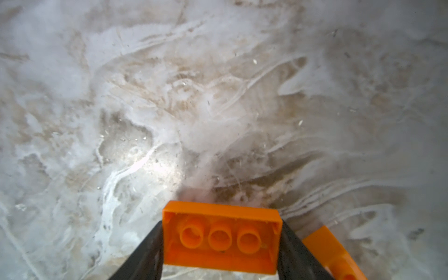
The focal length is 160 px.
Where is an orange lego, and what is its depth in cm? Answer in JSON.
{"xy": [226, 237], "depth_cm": 8.3}
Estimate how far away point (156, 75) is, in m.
0.088
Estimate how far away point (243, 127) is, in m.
0.090
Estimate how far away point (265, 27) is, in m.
0.081
